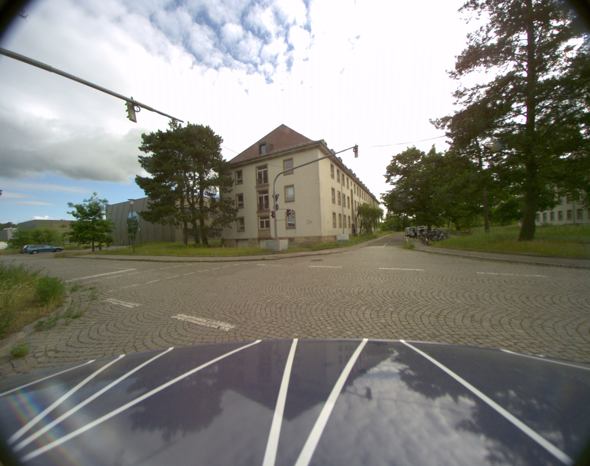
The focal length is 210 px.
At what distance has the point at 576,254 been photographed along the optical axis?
920 cm

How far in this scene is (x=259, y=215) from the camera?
29.1 m

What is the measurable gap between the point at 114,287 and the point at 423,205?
30479mm

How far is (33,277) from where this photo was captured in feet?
22.1

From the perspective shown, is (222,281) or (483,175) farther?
(483,175)

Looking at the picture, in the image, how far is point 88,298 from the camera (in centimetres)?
623

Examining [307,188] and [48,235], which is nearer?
[307,188]

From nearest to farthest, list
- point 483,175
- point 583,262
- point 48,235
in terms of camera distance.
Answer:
1. point 583,262
2. point 483,175
3. point 48,235

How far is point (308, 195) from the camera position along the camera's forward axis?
83.5 ft

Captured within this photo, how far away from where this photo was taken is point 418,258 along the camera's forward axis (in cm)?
1148

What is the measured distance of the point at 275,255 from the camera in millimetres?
15821

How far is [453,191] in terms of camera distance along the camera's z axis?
42.2 feet

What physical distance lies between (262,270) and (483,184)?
1406cm

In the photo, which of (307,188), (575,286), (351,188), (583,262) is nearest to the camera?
(575,286)

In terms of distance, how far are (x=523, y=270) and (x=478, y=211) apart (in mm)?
46378

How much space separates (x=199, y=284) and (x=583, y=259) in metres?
15.0

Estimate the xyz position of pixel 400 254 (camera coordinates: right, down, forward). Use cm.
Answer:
(693, 128, 1382)

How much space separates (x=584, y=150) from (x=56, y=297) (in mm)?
24848

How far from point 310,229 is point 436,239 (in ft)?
43.2

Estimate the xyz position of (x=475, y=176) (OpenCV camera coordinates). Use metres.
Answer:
(10.60, -3.45, 12.27)

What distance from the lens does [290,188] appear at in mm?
26405

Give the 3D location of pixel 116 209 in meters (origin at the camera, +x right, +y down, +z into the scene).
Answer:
(-41.94, -5.93, 48.35)

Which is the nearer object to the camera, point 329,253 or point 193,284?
point 193,284
